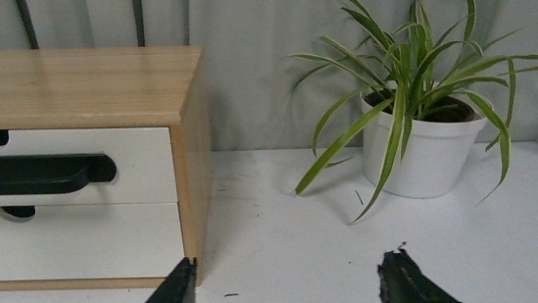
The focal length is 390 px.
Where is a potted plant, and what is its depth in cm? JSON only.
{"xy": [414, 104], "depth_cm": 54.5}
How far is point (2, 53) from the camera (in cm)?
54.8
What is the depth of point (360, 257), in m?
0.473
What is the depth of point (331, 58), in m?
0.611
